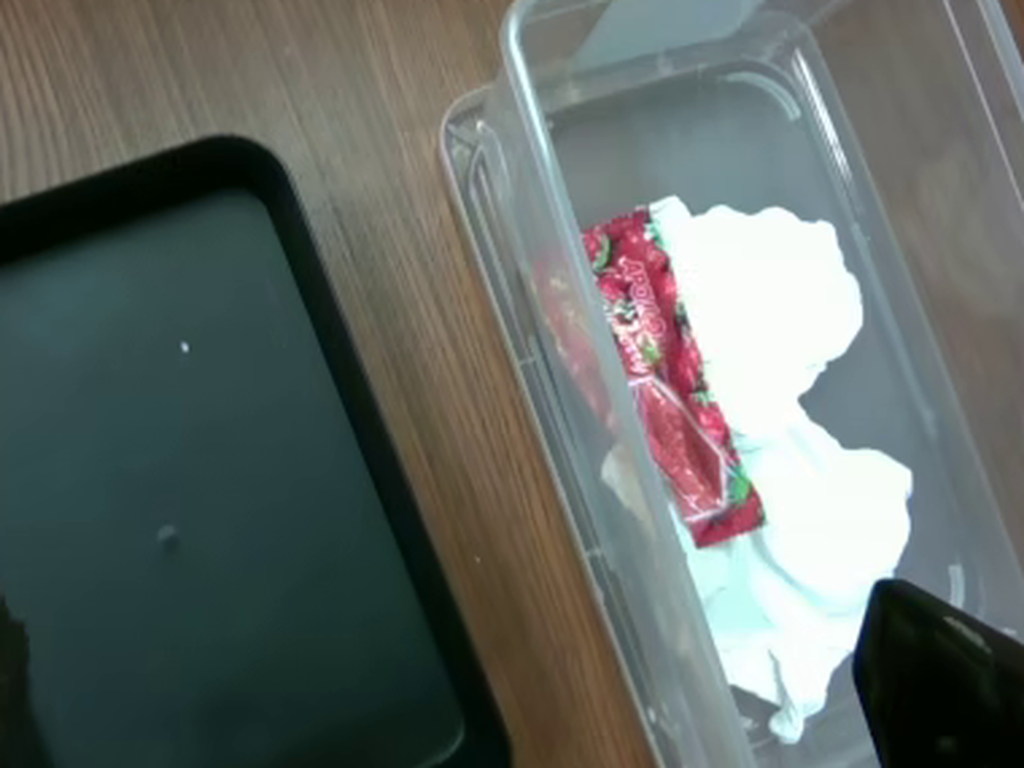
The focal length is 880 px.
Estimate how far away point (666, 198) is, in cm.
40.0
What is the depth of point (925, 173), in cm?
37.4
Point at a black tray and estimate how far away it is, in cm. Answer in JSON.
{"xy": [90, 413], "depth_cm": 34.8}
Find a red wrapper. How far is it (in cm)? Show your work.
Pixel: (688, 432)
Edge pixels: (608, 220), (729, 538)
Apparent span = √((729 - 608)² + (538 - 220)²) = 340 px
Real span ≈ 13.6 cm
Distance = focal length · real span / apparent span = 880 · 13.6 / 340 = 35.2 cm
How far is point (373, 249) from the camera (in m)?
0.38
